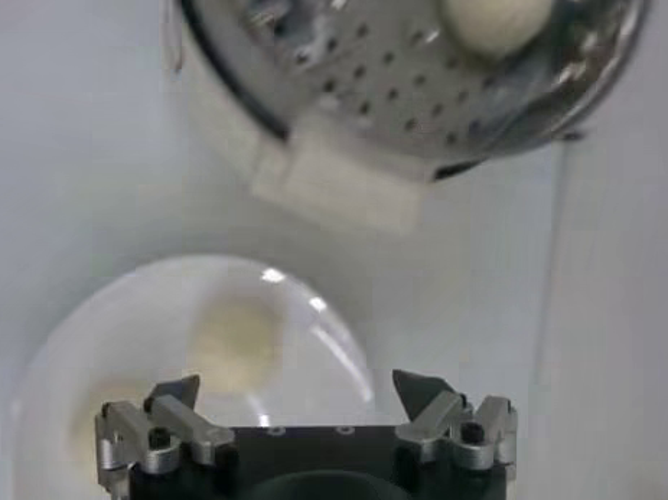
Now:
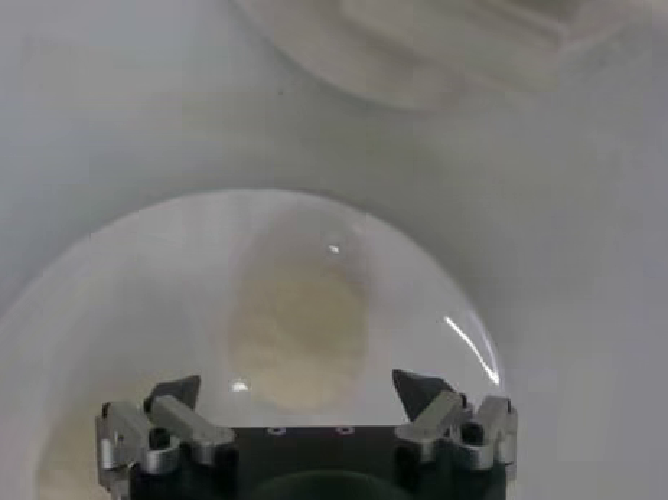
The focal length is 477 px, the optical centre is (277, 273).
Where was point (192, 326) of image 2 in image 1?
[165, 341]
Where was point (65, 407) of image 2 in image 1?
[82, 391]
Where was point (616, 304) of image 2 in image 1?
[452, 330]
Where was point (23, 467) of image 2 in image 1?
[55, 429]
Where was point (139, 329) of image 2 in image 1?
[131, 342]
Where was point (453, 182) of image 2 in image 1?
[341, 248]
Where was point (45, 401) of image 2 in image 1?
[70, 387]
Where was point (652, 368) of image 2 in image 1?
[476, 373]
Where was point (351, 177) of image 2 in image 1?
[272, 245]
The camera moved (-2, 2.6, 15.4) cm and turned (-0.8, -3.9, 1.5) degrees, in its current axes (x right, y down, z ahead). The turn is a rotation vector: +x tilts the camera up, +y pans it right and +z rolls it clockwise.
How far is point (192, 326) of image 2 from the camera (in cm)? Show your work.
Same point in image 1: (165, 341)
Lens distortion: small
Without the rotation = (165, 341) rotated by (0.8, 3.9, -1.5) degrees = (201, 336)
Shift in y = 336 - 326 = 10 px
Pixels from centre = 336 - 273 = 63 px
Depth = (focal length · move down - pixels from centre · move ahead) / shift = (477 · 2.6 - 63 · 15.4) / 10 = (1240.2 - 970.2) / 10 = 270 / 10 = 27.0 cm
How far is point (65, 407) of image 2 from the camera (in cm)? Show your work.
Same point in image 1: (82, 391)
Lens distortion: small
Without the rotation = (82, 391) rotated by (0.8, 3.9, -1.5) degrees = (122, 386)
Shift in x = 122 - 65 = 57 px
Pixels from centre = 122 - 277 = -155 px
Depth = (focal length · move right - pixels from centre · move ahead) / shift = (477 · (-2) - (-155) · 15.4) / 57 = (-954 - (-2387)) / 57 = 1433 / 57 = 25.1 cm
